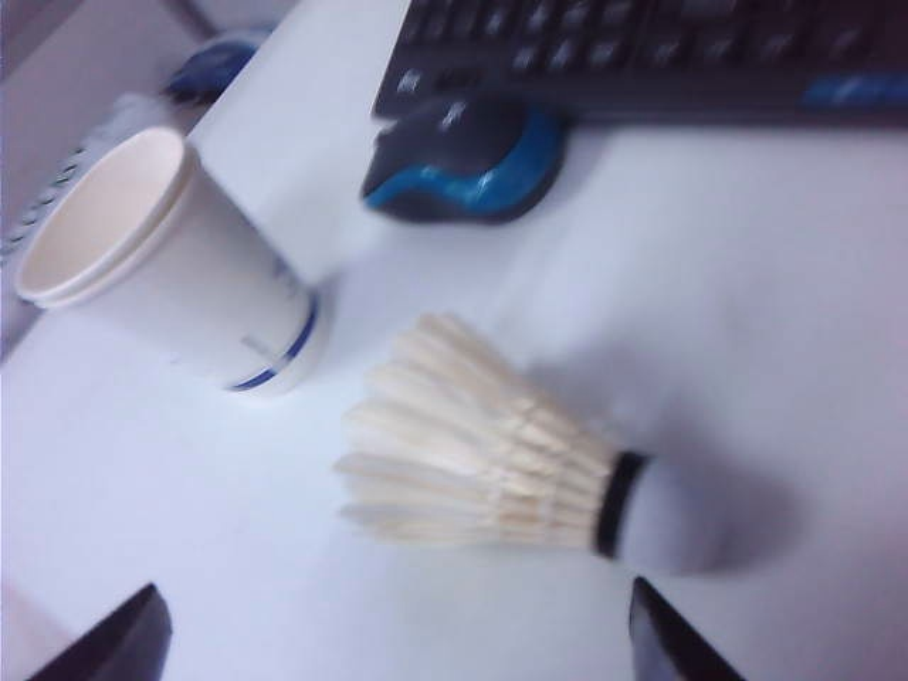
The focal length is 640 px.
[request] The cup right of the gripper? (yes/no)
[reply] no
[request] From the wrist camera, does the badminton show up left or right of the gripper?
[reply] Aligning the TCP with the badminton requires a shift to the right.
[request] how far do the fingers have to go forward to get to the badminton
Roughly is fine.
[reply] To be level with the badminton, the gripper must still advance 2 inches.
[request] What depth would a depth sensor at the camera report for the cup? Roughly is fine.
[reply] The distance from the camera to the cup comes out to 8 inches.
